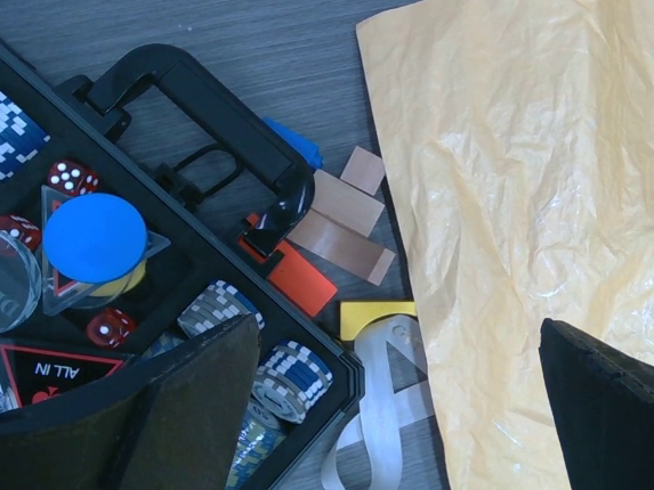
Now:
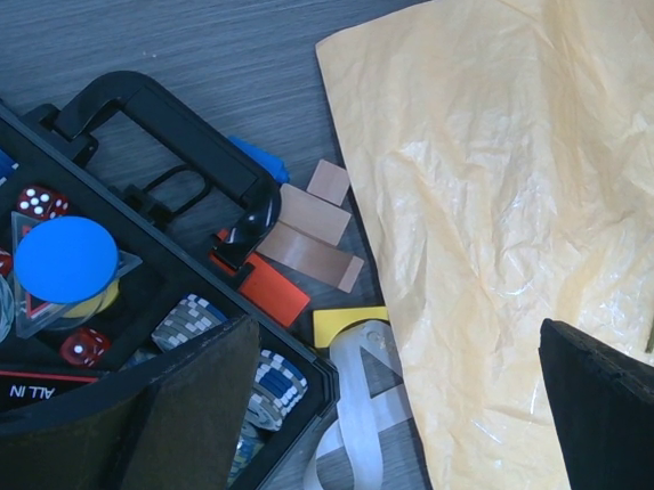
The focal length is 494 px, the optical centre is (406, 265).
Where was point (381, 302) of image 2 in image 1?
[410, 297]
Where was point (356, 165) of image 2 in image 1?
[392, 154]
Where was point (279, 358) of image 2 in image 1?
[305, 351]
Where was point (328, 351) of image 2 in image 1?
[353, 344]
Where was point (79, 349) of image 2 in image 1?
[104, 329]
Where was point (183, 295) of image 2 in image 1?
[211, 281]
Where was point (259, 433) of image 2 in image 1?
[281, 425]
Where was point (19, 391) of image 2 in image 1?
[44, 369]
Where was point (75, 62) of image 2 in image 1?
[109, 31]
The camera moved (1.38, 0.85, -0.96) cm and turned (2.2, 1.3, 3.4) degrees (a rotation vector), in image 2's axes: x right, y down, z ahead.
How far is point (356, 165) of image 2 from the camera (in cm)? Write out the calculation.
Same point in image 1: (392, 154)
Lens distortion: small
With the camera's turn undone = (392, 154) rotated by (-2.2, -1.3, -3.4) degrees = (375, 175)
Shift in x = 375 − 356 = 19 px
Pixels from centre = 375 − 406 = -31 px
Depth = (focal length × move right − pixels from centre × move ahead) / shift = (494 × 1.38 − (-31) × (-0.96)) / 19 = (681.72 − 29.76) / 19 = 651.96 / 19 = 34.3 cm
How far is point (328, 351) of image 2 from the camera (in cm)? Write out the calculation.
Same point in image 1: (353, 344)
Lens distortion: small
With the camera's turn undone = (353, 344) rotated by (-2.2, -1.3, -3.4) degrees = (347, 367)
Shift in x = 347 − 328 = 19 px
Pixels from centre = 347 − 406 = -59 px
Depth = (focal length × move right − pixels from centre × move ahead) / shift = (494 × 1.38 − (-59) × (-0.96)) / 19 = (681.72 − 56.64) / 19 = 625.08 / 19 = 32.9 cm
